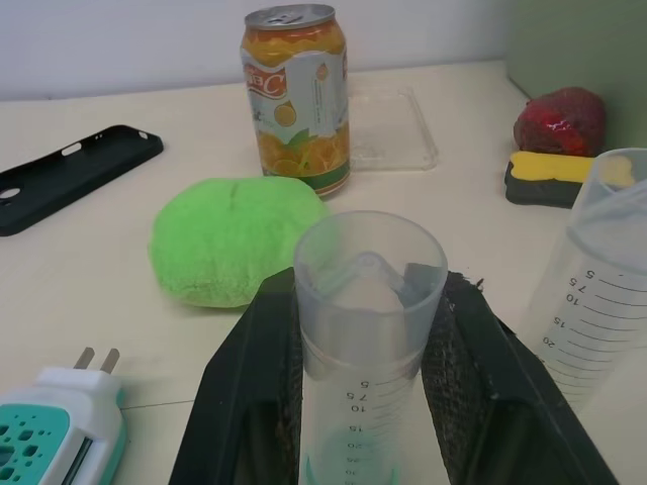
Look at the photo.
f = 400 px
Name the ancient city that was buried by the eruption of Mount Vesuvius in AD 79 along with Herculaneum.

Pompeii

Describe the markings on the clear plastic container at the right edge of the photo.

It has a printed scale of dark lines with numbers beside them.

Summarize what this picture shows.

A gripper's dark fingers are around a translucent measuring cup above a pale table that holds a drink can, a fuzzy green object, a black phone case, a white and teal plug-in device and a few other items.

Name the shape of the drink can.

Cylindrical

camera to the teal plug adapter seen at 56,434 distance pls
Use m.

roughly 0.140 metres

